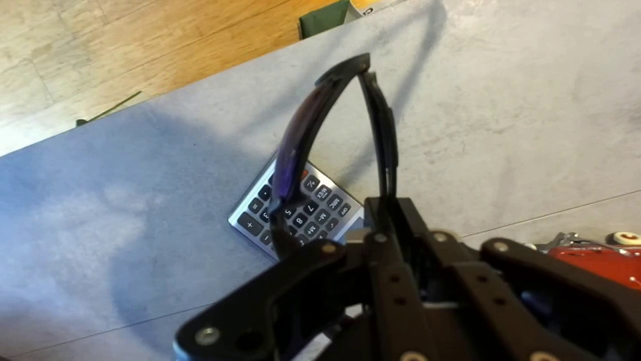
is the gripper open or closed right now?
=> closed, or nearly so at the tips
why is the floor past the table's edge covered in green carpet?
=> it isn't carpet, the floor there looks like light brown wood.
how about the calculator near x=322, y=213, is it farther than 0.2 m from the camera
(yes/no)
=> yes
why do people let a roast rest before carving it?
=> resting lets the juices settle so less runs out when you slice it.
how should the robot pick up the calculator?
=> grip it gently by its sides, avoiding the keys
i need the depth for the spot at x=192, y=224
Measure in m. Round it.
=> 0.38 m
